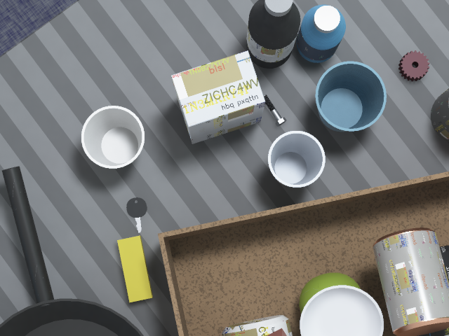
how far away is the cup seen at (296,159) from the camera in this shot 1.31 m
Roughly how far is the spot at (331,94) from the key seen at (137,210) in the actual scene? 0.29 m
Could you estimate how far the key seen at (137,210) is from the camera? 1.31 m
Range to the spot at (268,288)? 1.30 m
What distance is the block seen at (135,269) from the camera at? 1.29 m
